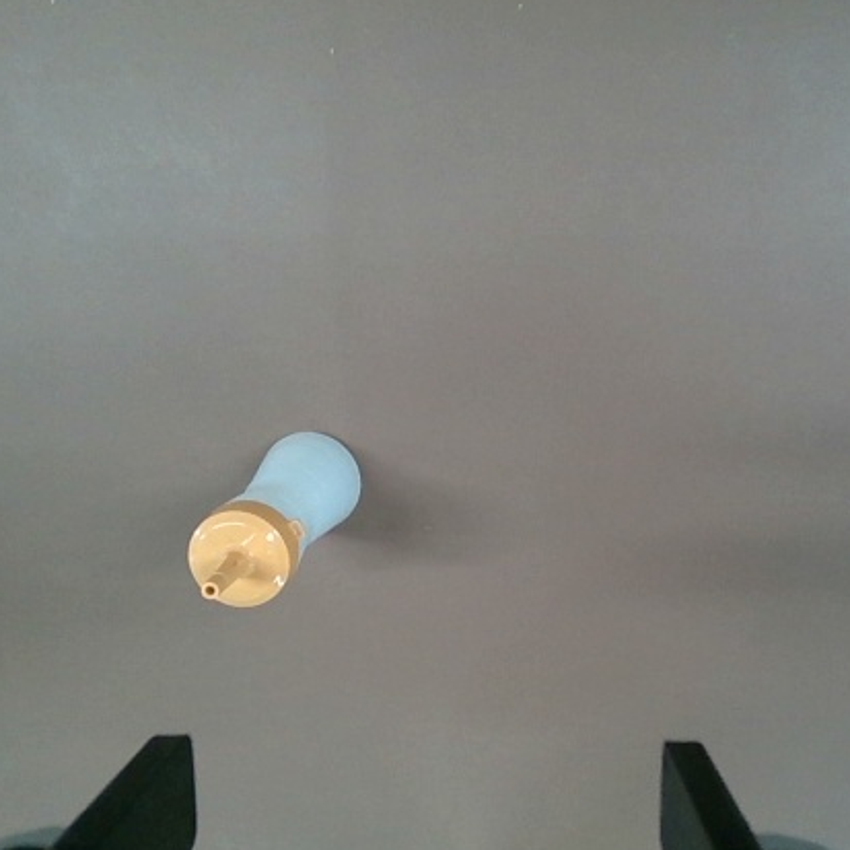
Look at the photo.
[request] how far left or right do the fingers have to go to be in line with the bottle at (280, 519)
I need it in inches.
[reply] 3.7 to the left
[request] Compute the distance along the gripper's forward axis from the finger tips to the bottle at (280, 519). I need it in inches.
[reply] 9.9
